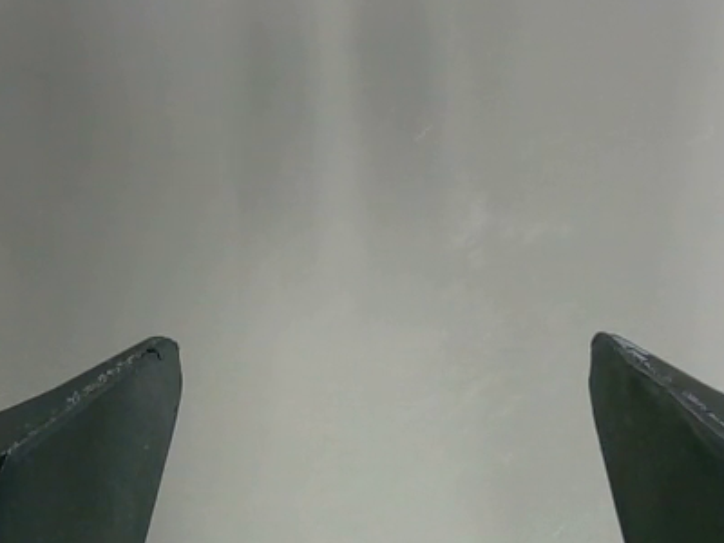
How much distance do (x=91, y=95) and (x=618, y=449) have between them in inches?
7.14

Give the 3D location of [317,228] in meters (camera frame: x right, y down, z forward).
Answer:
(-0.015, -0.015, 0.245)

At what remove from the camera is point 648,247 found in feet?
0.908

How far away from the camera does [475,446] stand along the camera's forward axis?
0.921 feet

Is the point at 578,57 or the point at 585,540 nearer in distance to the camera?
the point at 578,57

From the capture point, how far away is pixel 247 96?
22.9 centimetres

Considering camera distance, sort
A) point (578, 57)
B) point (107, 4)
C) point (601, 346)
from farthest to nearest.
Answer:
point (578, 57), point (107, 4), point (601, 346)

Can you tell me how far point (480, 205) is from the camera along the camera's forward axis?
25.6cm

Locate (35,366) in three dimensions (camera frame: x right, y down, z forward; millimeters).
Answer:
(-108, 31, 235)

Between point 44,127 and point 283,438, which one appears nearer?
point 44,127

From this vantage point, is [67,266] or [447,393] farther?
[447,393]

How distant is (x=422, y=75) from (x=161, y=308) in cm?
11.9

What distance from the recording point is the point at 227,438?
256 mm

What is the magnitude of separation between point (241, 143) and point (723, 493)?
18.2 cm

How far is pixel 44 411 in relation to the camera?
0.101 meters

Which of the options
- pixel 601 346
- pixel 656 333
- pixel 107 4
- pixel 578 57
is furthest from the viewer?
pixel 656 333

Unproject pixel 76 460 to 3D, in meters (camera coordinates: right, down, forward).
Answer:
(-0.041, 0.027, 0.102)

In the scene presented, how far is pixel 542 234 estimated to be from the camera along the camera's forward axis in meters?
0.265

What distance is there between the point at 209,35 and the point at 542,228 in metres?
0.136

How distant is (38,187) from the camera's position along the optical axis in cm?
22.2

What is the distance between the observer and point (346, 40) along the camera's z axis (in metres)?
0.232
